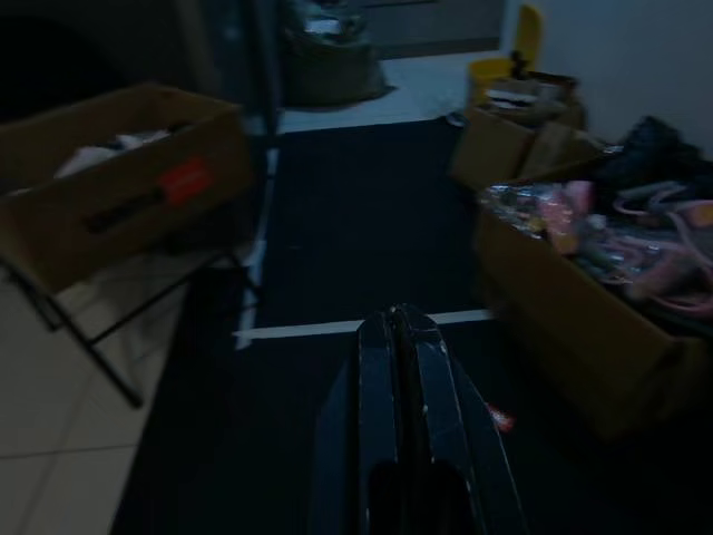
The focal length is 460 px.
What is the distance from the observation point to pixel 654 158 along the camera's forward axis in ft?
3.152

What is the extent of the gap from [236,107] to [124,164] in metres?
0.247

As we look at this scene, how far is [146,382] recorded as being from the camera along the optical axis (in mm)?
1116

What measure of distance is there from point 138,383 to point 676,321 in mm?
1135

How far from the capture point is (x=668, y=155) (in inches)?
37.88

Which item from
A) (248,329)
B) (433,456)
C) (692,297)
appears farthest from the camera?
(248,329)

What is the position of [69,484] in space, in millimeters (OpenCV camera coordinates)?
(-601, 450, 942)

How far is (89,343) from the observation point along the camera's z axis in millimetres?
980

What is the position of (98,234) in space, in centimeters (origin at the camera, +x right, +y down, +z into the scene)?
(-45.2, -5.3, 78.6)

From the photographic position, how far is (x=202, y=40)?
3.590 feet

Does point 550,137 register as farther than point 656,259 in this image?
Yes

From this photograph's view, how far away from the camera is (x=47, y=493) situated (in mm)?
931

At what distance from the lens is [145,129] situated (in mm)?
1055

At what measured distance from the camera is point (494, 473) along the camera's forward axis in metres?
0.065

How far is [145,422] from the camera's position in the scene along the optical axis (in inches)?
40.75

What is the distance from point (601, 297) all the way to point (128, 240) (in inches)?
33.47

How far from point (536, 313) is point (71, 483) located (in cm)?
102.7

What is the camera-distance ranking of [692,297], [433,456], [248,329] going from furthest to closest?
[248,329], [692,297], [433,456]

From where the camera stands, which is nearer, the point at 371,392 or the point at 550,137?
the point at 371,392

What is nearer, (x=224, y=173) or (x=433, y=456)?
(x=433, y=456)

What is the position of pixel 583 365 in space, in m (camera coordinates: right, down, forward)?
(0.436, 0.196, 0.902)

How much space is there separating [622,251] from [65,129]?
1.123m

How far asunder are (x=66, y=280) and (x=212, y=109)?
0.442 m
